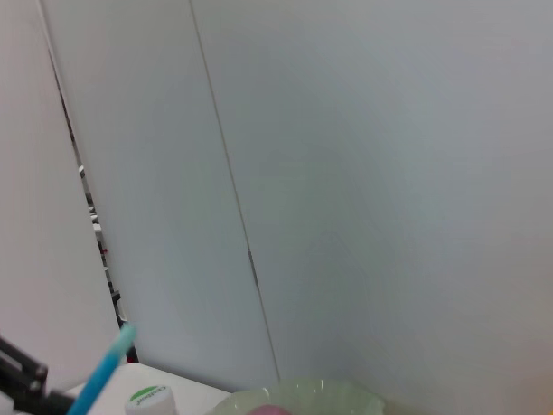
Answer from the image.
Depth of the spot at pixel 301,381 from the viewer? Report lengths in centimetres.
61.5

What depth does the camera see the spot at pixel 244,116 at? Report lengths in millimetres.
605

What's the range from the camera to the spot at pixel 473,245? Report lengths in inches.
17.3

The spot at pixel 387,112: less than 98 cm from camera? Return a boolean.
true

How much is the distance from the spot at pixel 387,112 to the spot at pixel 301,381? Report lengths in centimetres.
32.0

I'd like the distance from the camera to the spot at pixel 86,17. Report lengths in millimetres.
807

